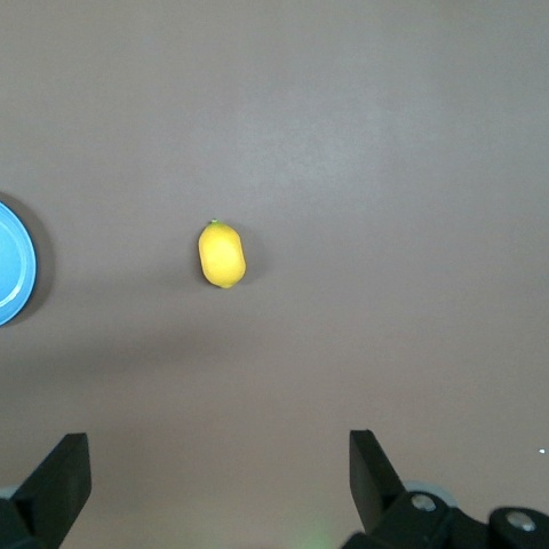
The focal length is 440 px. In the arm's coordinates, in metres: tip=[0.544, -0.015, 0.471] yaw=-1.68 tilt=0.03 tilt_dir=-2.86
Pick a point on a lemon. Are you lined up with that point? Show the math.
Lemon: pixel (220, 245)
Going straight down, the gripper lands at: (234, 275)
Offset right in the picture ≈ -0.018 m
Offset up in the picture ≈ 0.040 m
Picture right, in the arm's axes = (cos(yaw), sin(yaw)) = (cos(-1.68), sin(-1.68)) = (-0.109, -0.994)
Picture up, in the arm's axes = (-sin(yaw), cos(yaw)) = (0.994, -0.109)
Move = offset right × picture right + offset up × picture up = -0.018 × (-0.109, -0.994) + 0.040 × (0.994, -0.109) = (0.042, 0.014) m
Target = tip + move = (0.544, -0.015) + (0.042, 0.014) = (0.586, -0.001) m
Distance to move = √(0.042² + 0.014²) = 0.044 m
Lined up (within 0.02 m)? 0.044 ≥ 0.02, so no
